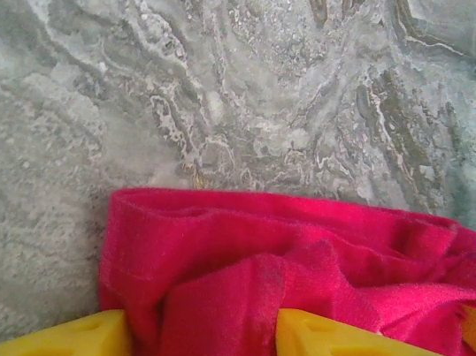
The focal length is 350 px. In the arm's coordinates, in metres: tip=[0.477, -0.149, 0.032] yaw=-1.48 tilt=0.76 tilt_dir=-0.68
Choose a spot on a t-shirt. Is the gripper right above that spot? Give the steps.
T-shirt: pixel (264, 242)
Spot straight below the gripper: (202, 328)
Error right in the picture ≈ 0.019 m
Error up in the picture ≈ 0.022 m
Picture right, in the arm's axes = (cos(yaw), sin(yaw)) = (cos(-1.48), sin(-1.48)) = (0.091, -0.996)
Picture up, in the arm's axes = (-sin(yaw), cos(yaw)) = (0.996, 0.091)
Move = error right * picture right + error up * picture up = 0.019 * (0.091, -0.996) + 0.022 * (0.996, 0.091) = (0.024, -0.017) m
Goal = tip + move = (0.477, -0.149) + (0.024, -0.017) = (0.501, -0.166) m
Distance to move = sqrt(0.024^2 + (-0.017)^2) = 0.029 m
Lined up (within 0.02 m)? 0.029 >= 0.02, so no
